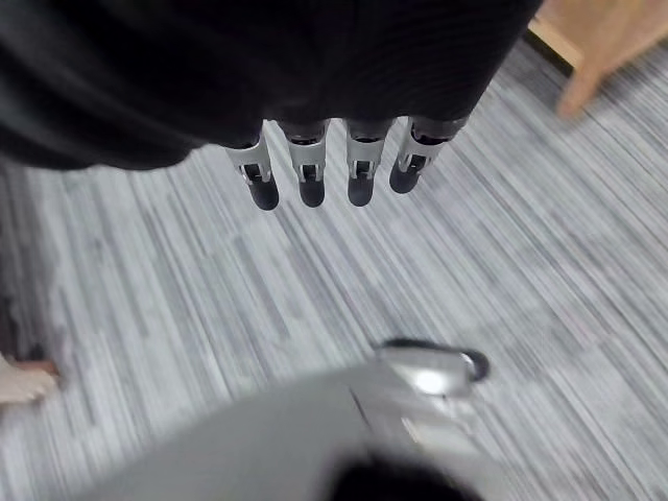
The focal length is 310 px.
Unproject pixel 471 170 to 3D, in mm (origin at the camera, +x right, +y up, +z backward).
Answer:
(291, 187, -634)

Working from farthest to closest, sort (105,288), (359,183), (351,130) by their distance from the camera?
(105,288), (359,183), (351,130)

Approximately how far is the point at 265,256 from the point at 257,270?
3.8cm

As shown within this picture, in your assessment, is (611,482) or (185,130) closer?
(185,130)

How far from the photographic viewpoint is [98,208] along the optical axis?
0.866 metres

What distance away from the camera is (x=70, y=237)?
87.7cm

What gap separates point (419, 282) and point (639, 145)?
45.6cm

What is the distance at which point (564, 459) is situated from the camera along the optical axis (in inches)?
19.34

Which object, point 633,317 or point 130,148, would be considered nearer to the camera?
point 130,148

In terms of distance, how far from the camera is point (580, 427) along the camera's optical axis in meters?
0.501

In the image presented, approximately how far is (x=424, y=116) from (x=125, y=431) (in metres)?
0.867

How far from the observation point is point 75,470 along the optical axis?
0.684 m

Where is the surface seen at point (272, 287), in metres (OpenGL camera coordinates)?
(-0.116, -0.052, -0.685)

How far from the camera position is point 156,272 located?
0.775m

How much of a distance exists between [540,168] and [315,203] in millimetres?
590

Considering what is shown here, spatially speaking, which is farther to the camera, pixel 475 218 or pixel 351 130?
pixel 475 218

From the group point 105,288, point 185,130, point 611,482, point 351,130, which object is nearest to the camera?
point 185,130

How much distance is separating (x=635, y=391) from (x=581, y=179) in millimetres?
369

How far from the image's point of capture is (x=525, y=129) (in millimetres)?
616

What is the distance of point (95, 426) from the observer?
0.710m

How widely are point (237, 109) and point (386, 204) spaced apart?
2.021ft

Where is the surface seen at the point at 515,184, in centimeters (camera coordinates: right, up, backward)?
(36.2, 15.3, -60.5)

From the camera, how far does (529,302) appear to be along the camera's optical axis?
1.852 ft
